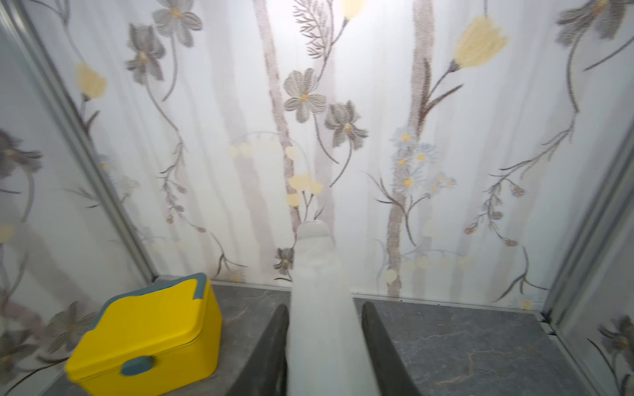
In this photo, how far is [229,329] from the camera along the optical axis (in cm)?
57.5

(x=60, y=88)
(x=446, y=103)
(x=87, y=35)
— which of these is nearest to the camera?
(x=446, y=103)

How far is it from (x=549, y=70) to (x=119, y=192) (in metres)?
1.04

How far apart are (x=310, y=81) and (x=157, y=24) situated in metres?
0.33

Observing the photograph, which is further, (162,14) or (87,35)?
(87,35)

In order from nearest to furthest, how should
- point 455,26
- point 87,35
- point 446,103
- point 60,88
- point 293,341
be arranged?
point 293,341 → point 455,26 → point 446,103 → point 87,35 → point 60,88

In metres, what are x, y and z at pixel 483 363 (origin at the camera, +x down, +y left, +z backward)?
(0.336, -0.341, -0.470)

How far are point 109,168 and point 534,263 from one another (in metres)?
1.12

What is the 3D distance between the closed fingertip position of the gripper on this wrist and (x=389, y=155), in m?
0.44

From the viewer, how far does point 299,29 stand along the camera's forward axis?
0.42 meters

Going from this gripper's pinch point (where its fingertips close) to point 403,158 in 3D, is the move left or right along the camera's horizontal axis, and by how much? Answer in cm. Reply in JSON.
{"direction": "right", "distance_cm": 17.8}

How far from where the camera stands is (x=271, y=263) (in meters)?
0.68

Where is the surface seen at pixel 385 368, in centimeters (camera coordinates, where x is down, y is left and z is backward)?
(4.7, -1.8, -6.4)

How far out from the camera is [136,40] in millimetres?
477

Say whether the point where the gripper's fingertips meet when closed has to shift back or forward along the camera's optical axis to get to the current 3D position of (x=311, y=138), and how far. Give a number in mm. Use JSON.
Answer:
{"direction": "forward", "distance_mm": 411}

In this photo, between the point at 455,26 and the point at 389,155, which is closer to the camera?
the point at 455,26

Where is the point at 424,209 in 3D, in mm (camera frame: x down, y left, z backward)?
(38, -243, -529)

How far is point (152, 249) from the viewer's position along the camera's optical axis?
29.12 inches

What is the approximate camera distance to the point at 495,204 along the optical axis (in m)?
0.49

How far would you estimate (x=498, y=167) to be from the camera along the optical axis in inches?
18.20

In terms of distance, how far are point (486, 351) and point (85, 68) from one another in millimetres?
1084

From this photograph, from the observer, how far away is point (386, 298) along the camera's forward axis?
63.0 cm

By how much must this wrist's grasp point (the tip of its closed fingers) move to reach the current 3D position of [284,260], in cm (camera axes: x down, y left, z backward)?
(13.9, 11.1, -56.9)

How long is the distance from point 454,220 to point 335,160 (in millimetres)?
307

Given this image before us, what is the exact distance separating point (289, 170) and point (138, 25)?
417mm

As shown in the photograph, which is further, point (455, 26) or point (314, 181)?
point (314, 181)

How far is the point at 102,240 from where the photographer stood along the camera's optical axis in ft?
2.11
